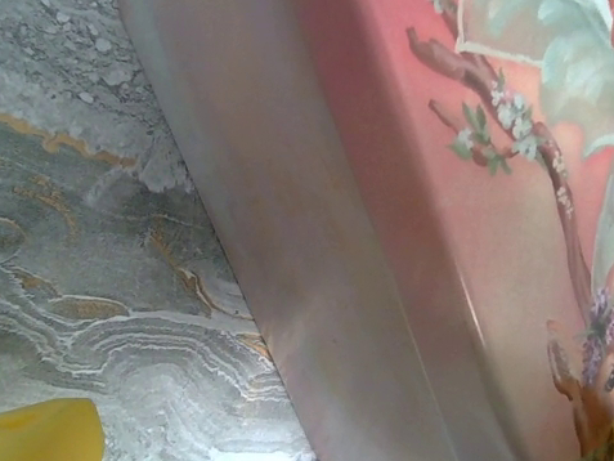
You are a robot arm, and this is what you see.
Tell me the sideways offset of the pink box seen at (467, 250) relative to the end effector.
Right: 0.7 in
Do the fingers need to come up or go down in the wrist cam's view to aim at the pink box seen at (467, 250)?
Up
